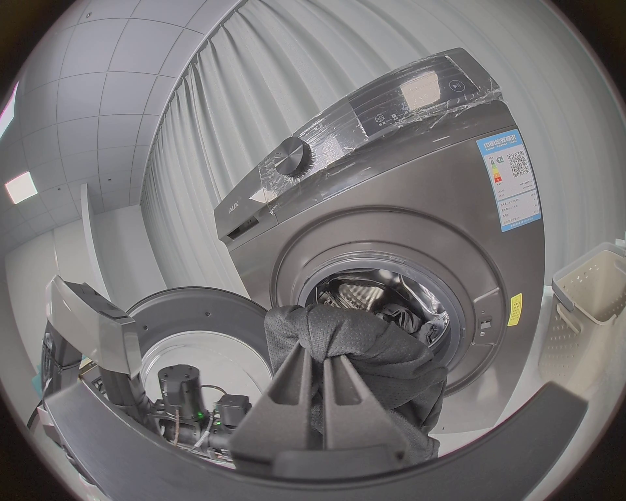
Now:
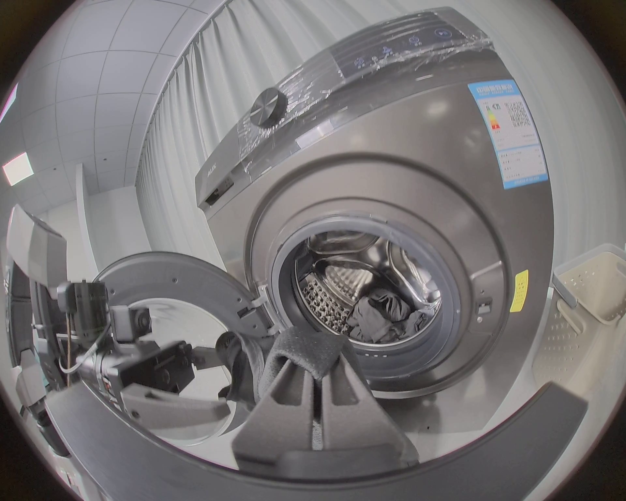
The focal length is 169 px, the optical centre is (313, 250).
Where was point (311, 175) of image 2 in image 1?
[335, 221]
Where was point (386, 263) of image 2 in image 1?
[397, 280]
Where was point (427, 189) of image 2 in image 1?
[436, 235]
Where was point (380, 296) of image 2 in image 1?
[393, 311]
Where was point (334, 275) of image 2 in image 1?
[346, 292]
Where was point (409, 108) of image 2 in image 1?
[423, 165]
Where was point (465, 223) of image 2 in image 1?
[468, 260]
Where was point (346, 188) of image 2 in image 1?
[367, 233]
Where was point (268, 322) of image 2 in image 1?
hidden
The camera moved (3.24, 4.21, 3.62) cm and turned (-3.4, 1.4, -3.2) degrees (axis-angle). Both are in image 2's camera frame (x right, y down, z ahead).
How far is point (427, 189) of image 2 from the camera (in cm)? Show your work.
In image 1: (436, 235)
Lens distortion: too large to triangulate
Estimated depth: about 15.2 cm
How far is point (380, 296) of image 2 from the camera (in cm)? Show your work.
In image 1: (393, 311)
Lens distortion: too large to triangulate
Estimated depth: about 48.1 cm
